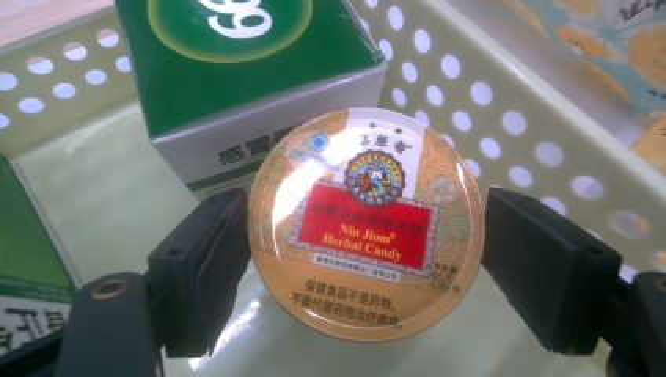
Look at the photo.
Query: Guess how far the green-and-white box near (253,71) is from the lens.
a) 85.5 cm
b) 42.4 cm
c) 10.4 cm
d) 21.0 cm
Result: c)
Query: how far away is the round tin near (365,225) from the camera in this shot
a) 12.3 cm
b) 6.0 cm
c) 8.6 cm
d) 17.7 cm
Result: c)
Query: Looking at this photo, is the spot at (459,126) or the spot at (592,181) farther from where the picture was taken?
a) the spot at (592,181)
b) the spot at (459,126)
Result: b)
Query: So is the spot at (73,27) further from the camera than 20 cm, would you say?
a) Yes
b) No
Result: b)
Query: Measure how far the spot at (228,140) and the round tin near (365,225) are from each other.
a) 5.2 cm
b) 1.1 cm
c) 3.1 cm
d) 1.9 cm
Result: a)
